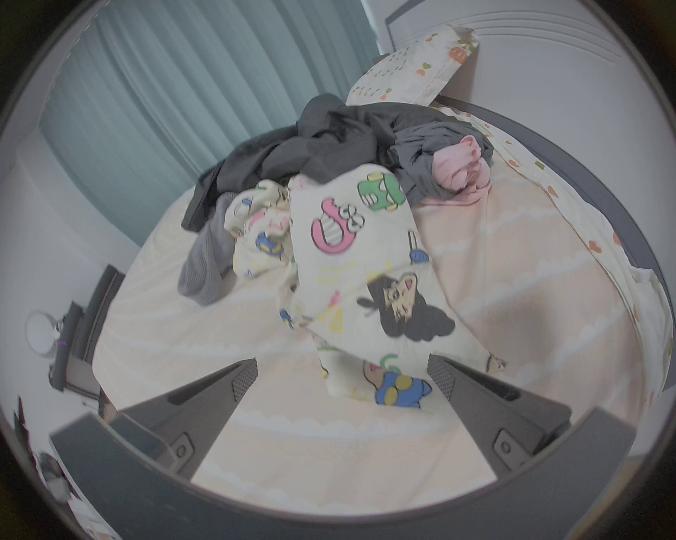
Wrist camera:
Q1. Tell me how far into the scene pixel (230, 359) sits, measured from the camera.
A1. Depth: 18.9 centimeters.

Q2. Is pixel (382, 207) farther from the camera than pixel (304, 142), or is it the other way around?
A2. Pixel (304, 142), it's more distant.

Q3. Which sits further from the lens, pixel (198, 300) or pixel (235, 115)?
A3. Pixel (235, 115) is the more distant one.

